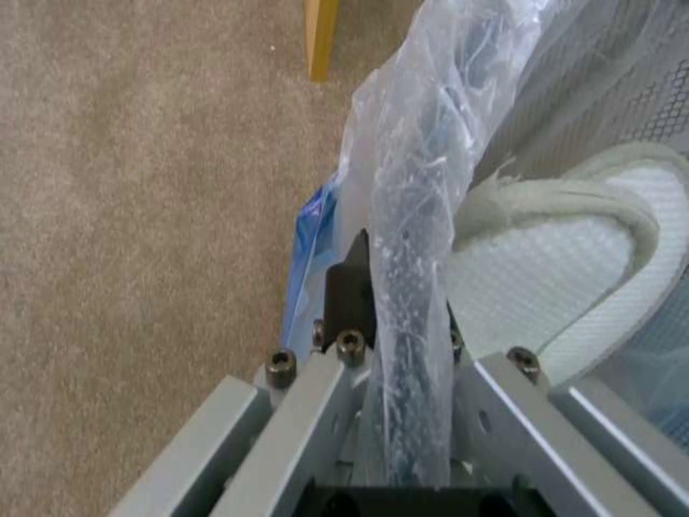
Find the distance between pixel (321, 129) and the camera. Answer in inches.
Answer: approximately 19.8 inches
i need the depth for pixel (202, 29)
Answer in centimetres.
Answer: approximately 52.2 centimetres
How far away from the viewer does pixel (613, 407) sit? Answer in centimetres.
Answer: approximately 7.6 centimetres
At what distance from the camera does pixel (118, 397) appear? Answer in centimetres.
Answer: approximately 34.8 centimetres
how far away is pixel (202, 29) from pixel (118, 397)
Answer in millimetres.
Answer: approximately 403 millimetres
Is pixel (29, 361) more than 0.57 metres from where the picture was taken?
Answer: no
